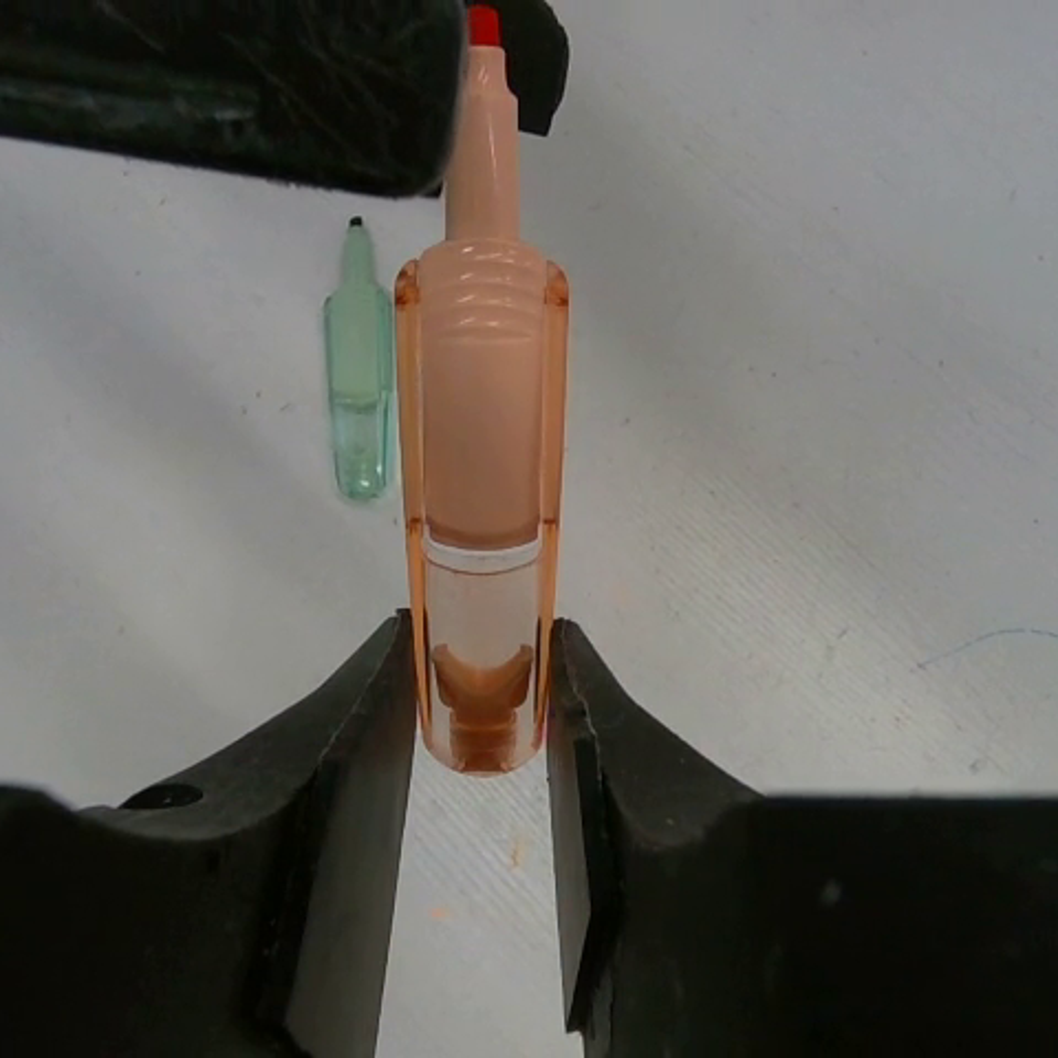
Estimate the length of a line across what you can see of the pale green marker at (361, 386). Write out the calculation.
Real size ≈ 11.7 cm
Edges: (352, 219), (368, 498)
Apparent size = sqrt((368 - 352)^2 + (498 - 219)^2) = 279 px
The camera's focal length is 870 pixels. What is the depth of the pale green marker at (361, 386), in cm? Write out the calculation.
Distance = focal length * real size / apparent size = 870 * 11.7 / 279 = 36.5 cm
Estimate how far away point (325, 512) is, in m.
0.350
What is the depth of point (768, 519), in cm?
32.7
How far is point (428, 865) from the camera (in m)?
0.332
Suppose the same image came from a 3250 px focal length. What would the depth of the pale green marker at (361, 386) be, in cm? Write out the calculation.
Distance = focal length * real size / apparent size = 3250 * 11.7 / 279 = 136.3 cm
